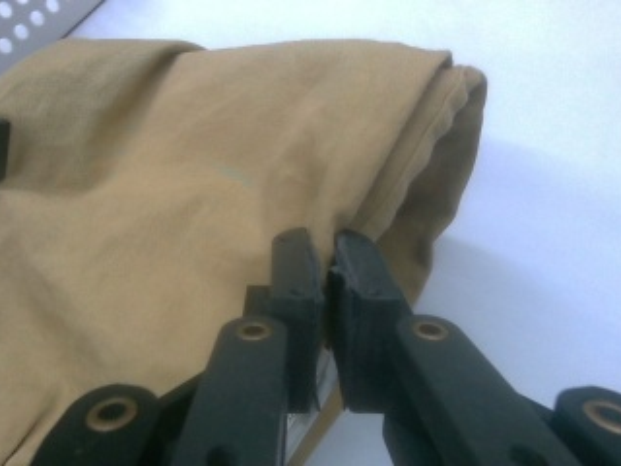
Depth to pixel (x=433, y=131), please. Use a full sentence.
=> As far as I can tell, pixel (x=433, y=131) is 10.1 centimeters from the camera.
Depth to pixel (x=216, y=204), please. Use a full sentence.
=> As far as I can tell, pixel (x=216, y=204) is 11.6 centimeters from the camera.
Depth to pixel (x=346, y=171), please. Use a full sentence.
=> As far as I can tell, pixel (x=346, y=171) is 9.9 centimeters from the camera.
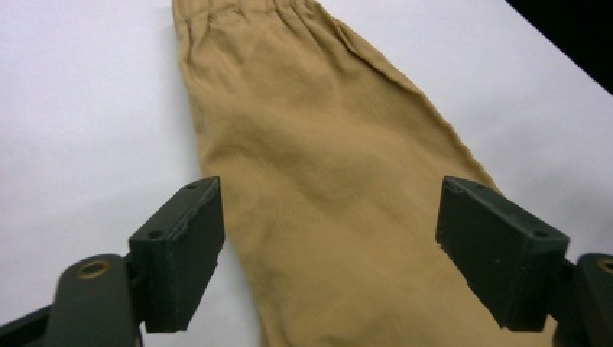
Depth to pixel (x=479, y=178), please. Use a full sentence.
=> As far as I can tell, pixel (x=479, y=178) is 21.0 centimeters from the camera.
Depth to pixel (x=434, y=243), please. Use a full sentence.
=> As far as I can tell, pixel (x=434, y=243) is 17.7 centimeters from the camera.
Depth to pixel (x=610, y=129), please. Use a full sentence.
=> As far as I can tell, pixel (x=610, y=129) is 30.7 centimeters from the camera.
